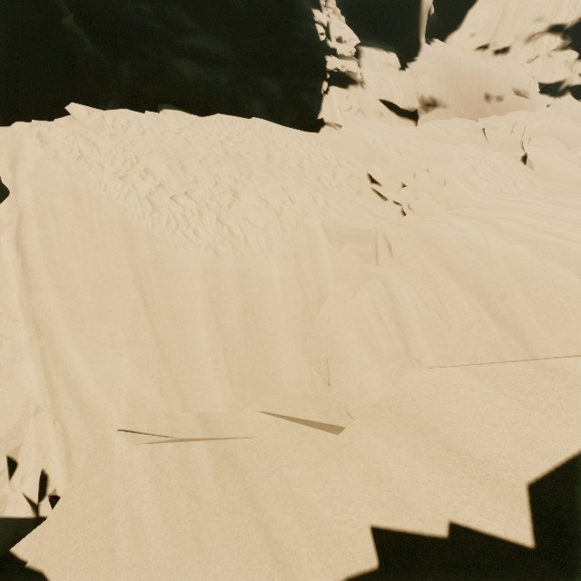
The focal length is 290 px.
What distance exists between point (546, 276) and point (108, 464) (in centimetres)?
696

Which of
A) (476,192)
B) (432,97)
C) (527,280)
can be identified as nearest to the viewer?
(527,280)

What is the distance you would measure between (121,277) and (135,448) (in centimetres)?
336

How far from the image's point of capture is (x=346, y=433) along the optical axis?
3279mm

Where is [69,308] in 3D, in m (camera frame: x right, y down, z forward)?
(-4.35, 0.35, 5.72)

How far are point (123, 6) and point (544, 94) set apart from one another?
133ft

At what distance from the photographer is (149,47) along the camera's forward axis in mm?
13914

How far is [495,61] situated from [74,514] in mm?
44890

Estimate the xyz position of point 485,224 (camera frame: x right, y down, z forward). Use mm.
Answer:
(3844, -1299, 5734)

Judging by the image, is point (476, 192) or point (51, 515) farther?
point (476, 192)

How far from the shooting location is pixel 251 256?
21.3 ft

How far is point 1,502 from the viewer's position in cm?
465

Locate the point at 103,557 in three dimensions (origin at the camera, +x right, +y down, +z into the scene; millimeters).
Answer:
(-1854, 2644, 2873)

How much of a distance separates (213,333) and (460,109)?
30.1 metres

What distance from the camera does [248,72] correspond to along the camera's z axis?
1758cm

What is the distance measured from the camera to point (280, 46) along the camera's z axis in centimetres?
1802

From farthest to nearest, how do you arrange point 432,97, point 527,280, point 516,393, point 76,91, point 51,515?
1. point 432,97
2. point 76,91
3. point 527,280
4. point 51,515
5. point 516,393

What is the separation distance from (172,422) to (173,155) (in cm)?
735

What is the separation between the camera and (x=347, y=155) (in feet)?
42.3

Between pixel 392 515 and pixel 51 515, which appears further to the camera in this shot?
pixel 51 515

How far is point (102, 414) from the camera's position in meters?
5.33

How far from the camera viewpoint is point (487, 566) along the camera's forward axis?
1987mm

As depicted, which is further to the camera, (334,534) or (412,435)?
(412,435)
